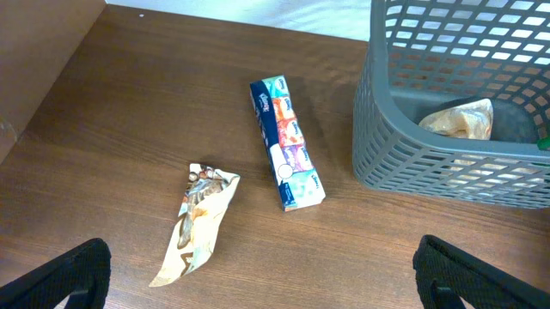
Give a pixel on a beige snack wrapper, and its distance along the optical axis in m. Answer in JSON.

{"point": [199, 224], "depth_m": 0.446}

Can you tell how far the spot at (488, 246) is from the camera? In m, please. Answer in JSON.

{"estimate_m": 0.494}

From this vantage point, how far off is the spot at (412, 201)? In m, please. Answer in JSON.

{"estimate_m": 0.527}

